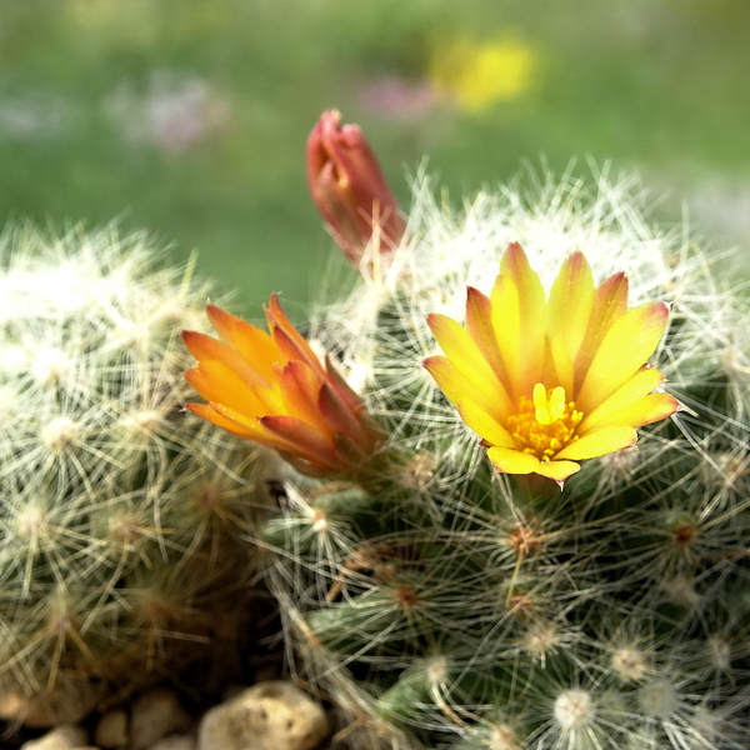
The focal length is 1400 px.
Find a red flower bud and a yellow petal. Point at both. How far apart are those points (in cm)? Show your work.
Red flower bud: at (351, 189), depth ~ 15.5 cm
Yellow petal: at (520, 320), depth ~ 12.3 cm
Offset across the image ~ 2.2 cm
Depth offset = 15.5 - 12.3 = 3.2 cm
Distance = sqrt(offset across the image**2 + depth offset**2) = sqrt(2.2**2 + 3.2**2) = 3.9 cm
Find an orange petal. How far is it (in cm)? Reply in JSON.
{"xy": [571, 305], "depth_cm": 12.3}
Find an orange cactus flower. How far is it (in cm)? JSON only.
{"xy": [551, 368], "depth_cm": 12.4}
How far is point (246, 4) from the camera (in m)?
0.21
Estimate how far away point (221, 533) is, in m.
0.15
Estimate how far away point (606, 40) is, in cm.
20.8
